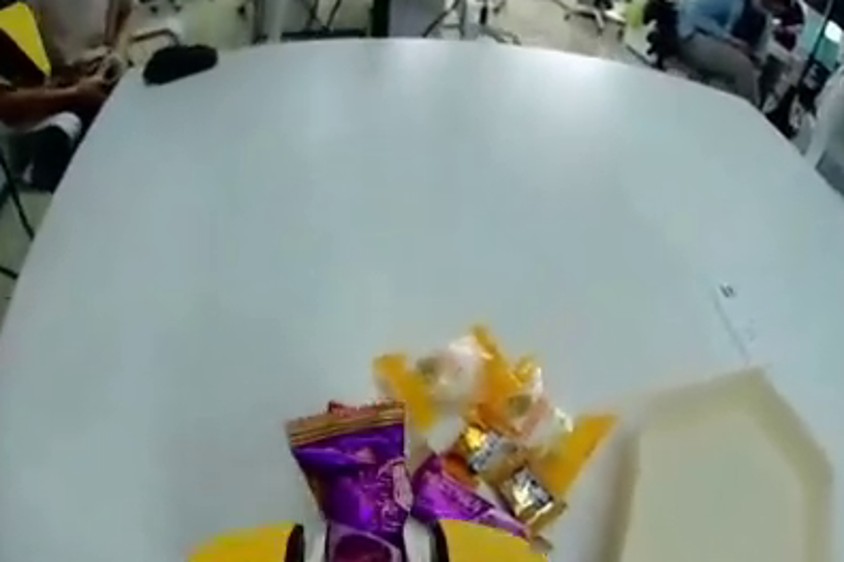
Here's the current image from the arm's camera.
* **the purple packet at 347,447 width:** 3 centimeters
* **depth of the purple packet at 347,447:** 13 centimeters
